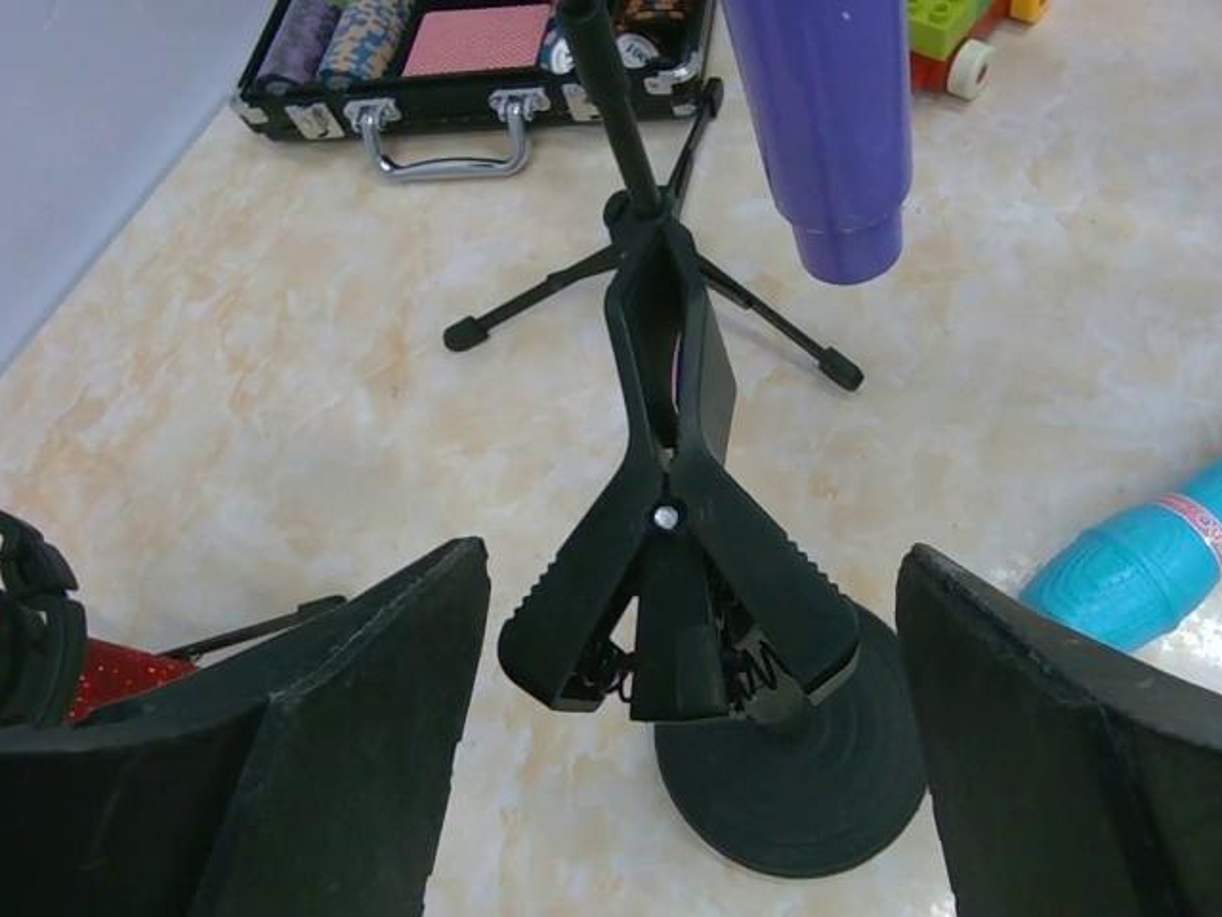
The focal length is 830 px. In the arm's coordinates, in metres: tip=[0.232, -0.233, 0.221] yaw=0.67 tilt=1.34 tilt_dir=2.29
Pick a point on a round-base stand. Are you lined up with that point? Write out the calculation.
Round-base stand: at (797, 797)
Where the gripper would land, going straight down: (683, 565)
Gap right in the picture: about -0.004 m
Gap up in the picture: about -0.025 m
Picture right, in the arm's axes = (cos(yaw), sin(yaw)) = (cos(0.67), sin(0.67)) = (0.784, 0.621)
Picture up, in the arm's axes = (-sin(yaw), cos(yaw)) = (-0.621, 0.784)
Move = gap right * picture right + gap up * picture up = -0.004 * (0.784, 0.621) + (-0.025) * (-0.621, 0.784) = (0.012, -0.022) m
Goal = tip + move = (0.232, -0.233) + (0.012, -0.022) = (0.244, -0.255) m
Length of the move = sqrt(0.012^2 + (-0.022)^2) = 0.025 m
Lined up (within 0.02 m)? 0.025 >= 0.02, so no
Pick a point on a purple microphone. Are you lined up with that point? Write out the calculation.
Purple microphone: at (823, 62)
Where the gripper would land, going straight down: (683, 565)
Gap right in the picture: about 0.034 m
Gap up in the picture: about 0.075 m
Picture right, in the arm's axes = (cos(yaw), sin(yaw)) = (cos(0.67), sin(0.67)) = (0.784, 0.621)
Picture up, in the arm's axes = (-sin(yaw), cos(yaw)) = (-0.621, 0.784)
Move = gap right * picture right + gap up * picture up = 0.034 * (0.784, 0.621) + 0.075 * (-0.621, 0.784) = (-0.020, 0.080) m
Goal = tip + move = (0.232, -0.233) + (-0.020, 0.080) = (0.212, -0.153) m
Length of the move = sqrt((-0.020)^2 + 0.080^2) = 0.082 m
Lined up (within 0.02 m)? 0.082 >= 0.02, so no
